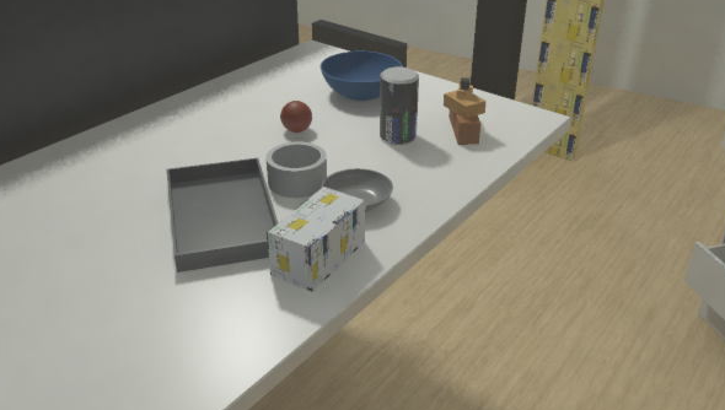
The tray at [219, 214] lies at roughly 106 cm from the camera.
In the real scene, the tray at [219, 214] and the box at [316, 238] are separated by 23 cm, point to point.
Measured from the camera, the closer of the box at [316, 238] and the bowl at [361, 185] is the box.
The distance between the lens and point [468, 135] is 124 cm.
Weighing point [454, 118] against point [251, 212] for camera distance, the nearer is point [251, 212].
